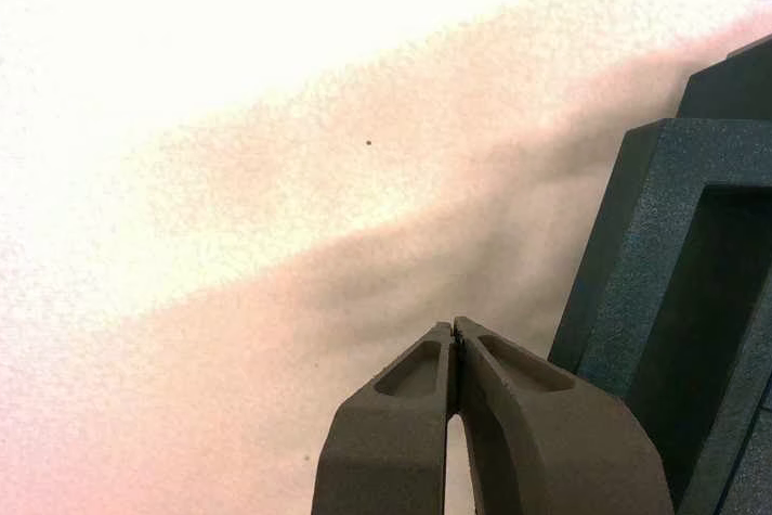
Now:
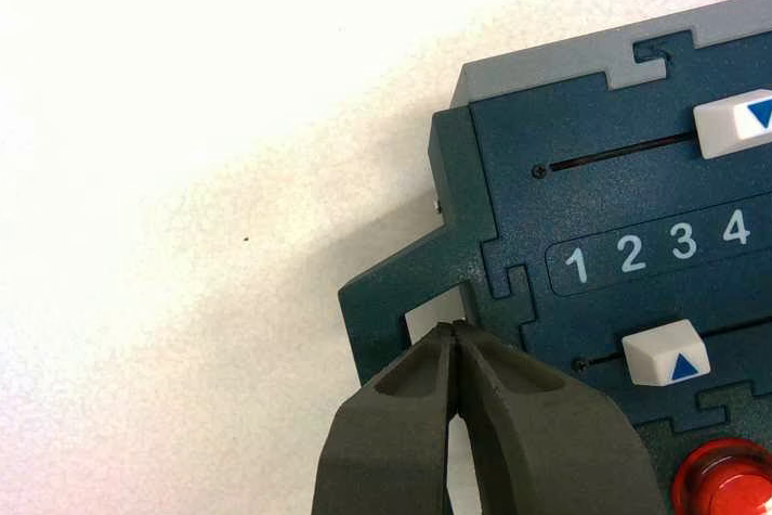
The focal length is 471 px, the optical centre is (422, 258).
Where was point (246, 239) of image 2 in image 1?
[369, 143]
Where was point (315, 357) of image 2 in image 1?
[420, 283]
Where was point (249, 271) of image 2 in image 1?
[365, 178]
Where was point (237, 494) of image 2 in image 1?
[306, 423]
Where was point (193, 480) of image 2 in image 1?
[260, 401]
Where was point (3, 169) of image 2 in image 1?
[114, 24]
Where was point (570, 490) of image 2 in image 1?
on the gripper
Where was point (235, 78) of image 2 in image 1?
out of view
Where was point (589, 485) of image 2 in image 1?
on the gripper
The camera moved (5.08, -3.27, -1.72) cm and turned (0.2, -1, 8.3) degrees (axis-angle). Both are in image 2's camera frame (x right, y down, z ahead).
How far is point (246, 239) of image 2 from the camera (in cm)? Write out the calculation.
Same point in image 1: (369, 143)
Lens distortion: small
With the camera's turn undone = (369, 143) rotated by (-0.2, 1, -8.3) degrees = (361, 153)
Parallax in x = 361 - 246 = 115 px
Pixels from centre = 361 - 422 = -61 px
Depth = (focal length * move right - pixels from centre * move ahead) / parallax = (471 * 5.08 - (-61) * (-1.72)) / 115 = (2392.68 - 104.92) / 115 = 2287.76 / 115 = 19.9 cm
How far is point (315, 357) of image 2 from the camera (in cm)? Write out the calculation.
Same point in image 1: (420, 283)
Lens distortion: small
With the camera's turn undone = (420, 283) rotated by (-0.2, 1, -8.3) degrees = (432, 284)
Parallax in x = 432 - 315 = 117 px
Pixels from centre = 432 - 422 = 10 px
Depth = (focal length * move right - pixels from centre * move ahead) / parallax = (471 * 5.08 - 10 * (-1.72)) / 117 = (2392.68 - (-17.2)) / 117 = 2409.88 / 117 = 20.6 cm
